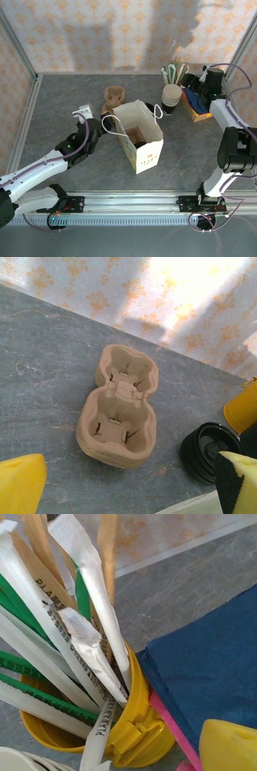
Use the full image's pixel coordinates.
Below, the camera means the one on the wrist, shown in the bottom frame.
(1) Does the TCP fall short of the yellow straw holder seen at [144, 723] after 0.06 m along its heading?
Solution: yes
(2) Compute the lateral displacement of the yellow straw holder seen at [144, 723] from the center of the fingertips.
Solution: right 3.9 cm
